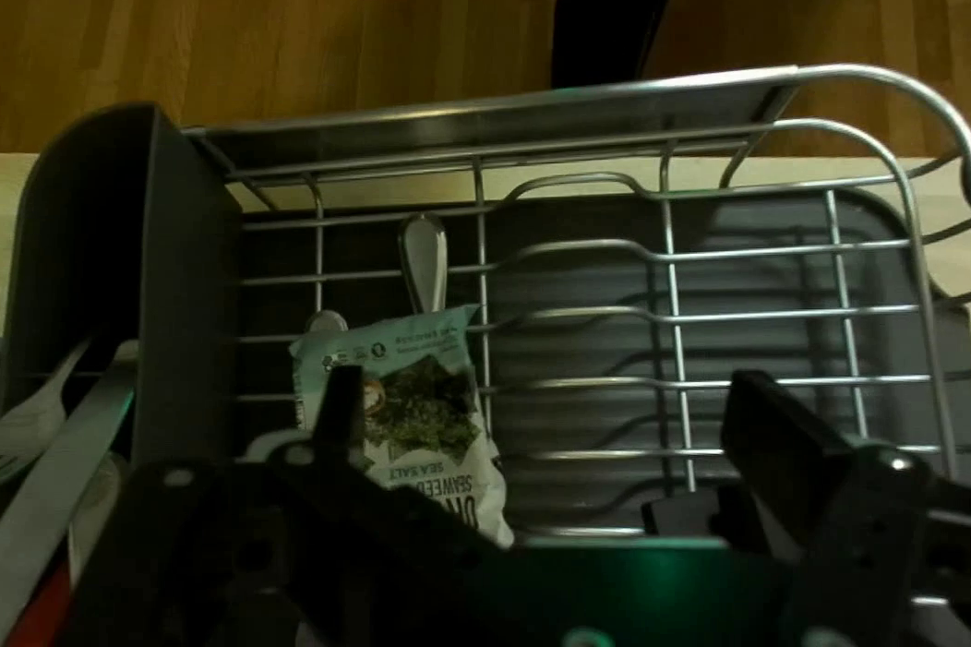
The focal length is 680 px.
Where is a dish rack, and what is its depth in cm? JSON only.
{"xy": [653, 285], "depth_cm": 33.9}
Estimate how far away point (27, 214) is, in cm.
26.0
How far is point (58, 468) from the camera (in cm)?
21.2
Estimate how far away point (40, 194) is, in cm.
26.4
